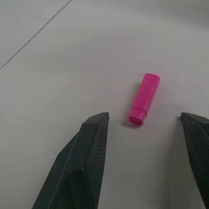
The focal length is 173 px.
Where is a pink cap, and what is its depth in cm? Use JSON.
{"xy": [144, 98], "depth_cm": 9.8}
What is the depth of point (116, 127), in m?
0.10
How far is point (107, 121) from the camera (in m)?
0.10
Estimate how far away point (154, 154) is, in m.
0.09
